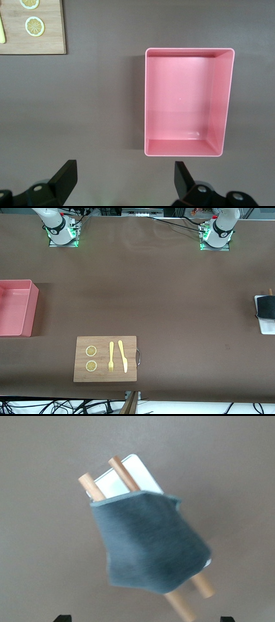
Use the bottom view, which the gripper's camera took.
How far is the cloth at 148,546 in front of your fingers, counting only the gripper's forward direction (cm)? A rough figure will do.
15
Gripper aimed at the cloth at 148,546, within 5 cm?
Yes.
